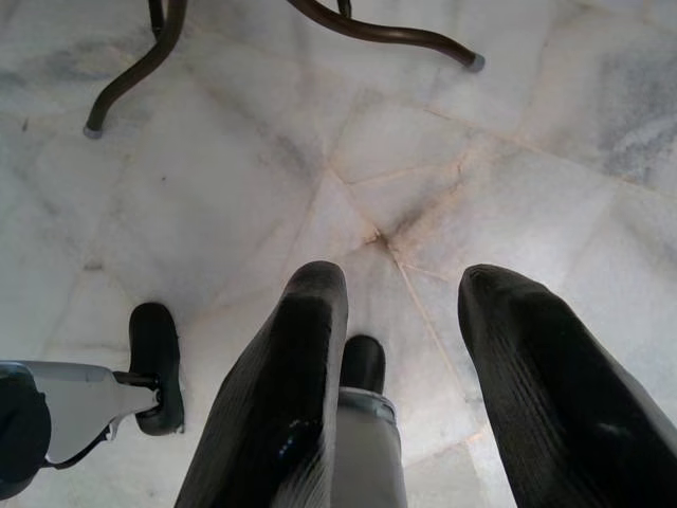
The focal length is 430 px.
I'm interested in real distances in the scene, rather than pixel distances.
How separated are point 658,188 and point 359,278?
47.0 centimetres

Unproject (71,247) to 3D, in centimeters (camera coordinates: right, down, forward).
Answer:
(-43.4, -0.5, 68.4)

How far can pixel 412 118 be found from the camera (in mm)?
666

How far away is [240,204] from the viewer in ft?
2.200

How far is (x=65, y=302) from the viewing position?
677 millimetres

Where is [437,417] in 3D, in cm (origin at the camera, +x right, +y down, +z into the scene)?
(14.1, 24.3, 61.9)

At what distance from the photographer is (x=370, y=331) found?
640 mm

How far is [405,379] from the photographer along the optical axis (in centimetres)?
62.7

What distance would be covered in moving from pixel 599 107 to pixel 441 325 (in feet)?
1.361

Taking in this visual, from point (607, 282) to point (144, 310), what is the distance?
2.293 ft

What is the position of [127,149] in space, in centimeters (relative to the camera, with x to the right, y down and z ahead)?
(-34.7, -16.3, 69.1)

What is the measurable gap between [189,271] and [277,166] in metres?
0.215

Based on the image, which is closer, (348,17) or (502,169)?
(348,17)

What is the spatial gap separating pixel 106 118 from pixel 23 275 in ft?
0.944

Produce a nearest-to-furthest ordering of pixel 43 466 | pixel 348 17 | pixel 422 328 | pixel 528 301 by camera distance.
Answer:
pixel 528 301 → pixel 43 466 → pixel 348 17 → pixel 422 328

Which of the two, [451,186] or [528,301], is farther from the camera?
[451,186]

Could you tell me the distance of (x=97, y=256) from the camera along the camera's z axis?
680 millimetres

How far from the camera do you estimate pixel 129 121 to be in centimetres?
69.5

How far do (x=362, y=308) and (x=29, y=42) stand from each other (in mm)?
730

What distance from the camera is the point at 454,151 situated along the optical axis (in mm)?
657

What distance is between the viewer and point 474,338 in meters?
0.091

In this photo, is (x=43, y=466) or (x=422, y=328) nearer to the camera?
(x=43, y=466)

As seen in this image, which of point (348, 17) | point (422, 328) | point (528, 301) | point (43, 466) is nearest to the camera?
point (528, 301)
